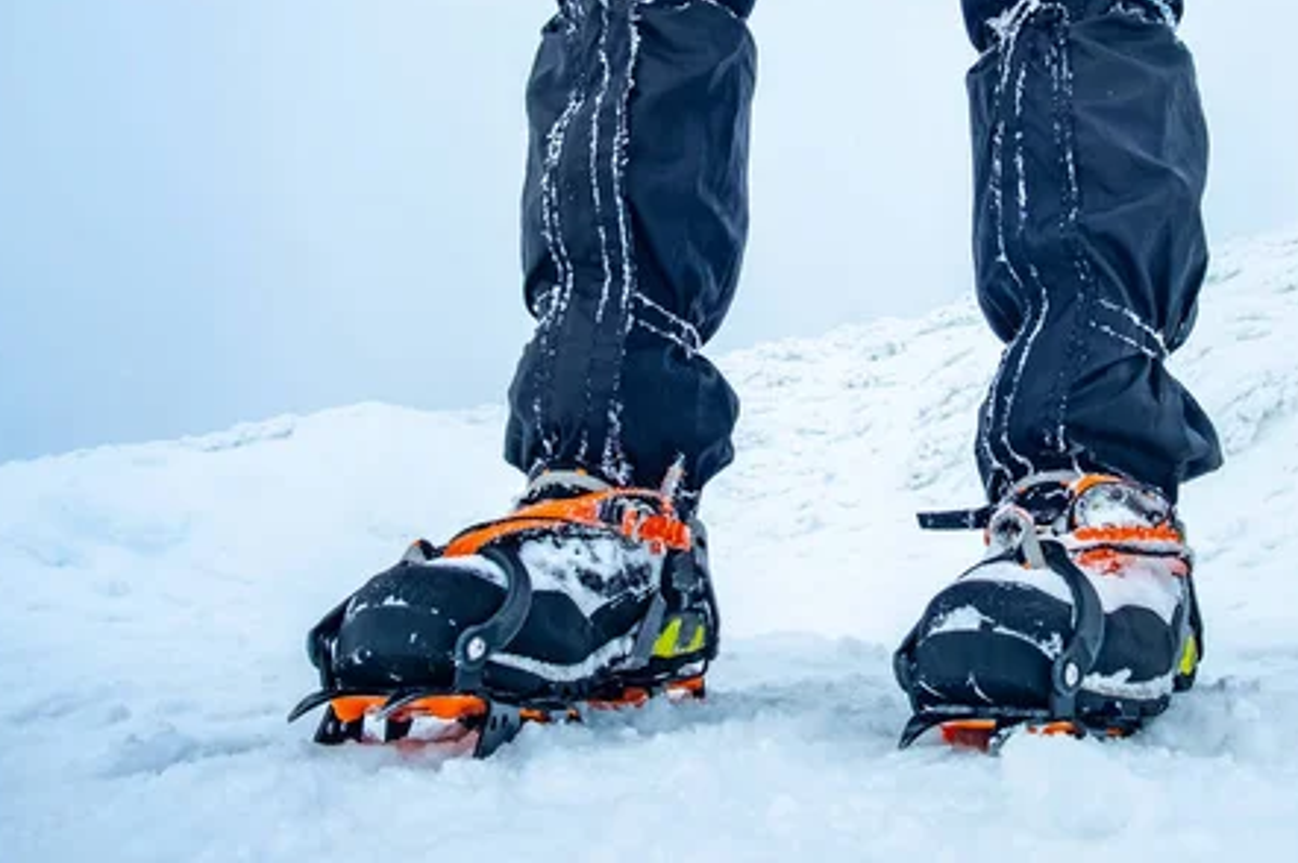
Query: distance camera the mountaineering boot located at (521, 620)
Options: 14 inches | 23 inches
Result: 23 inches
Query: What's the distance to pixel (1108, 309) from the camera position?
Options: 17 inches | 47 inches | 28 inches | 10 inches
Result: 28 inches
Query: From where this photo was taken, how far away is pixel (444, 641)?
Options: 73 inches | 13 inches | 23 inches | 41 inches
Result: 23 inches
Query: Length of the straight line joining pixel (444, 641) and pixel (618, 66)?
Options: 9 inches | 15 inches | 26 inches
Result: 15 inches
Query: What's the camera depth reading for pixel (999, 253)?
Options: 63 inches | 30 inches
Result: 30 inches
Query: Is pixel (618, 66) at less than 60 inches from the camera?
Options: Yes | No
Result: Yes
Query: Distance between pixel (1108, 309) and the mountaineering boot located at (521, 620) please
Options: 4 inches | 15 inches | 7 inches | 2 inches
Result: 15 inches
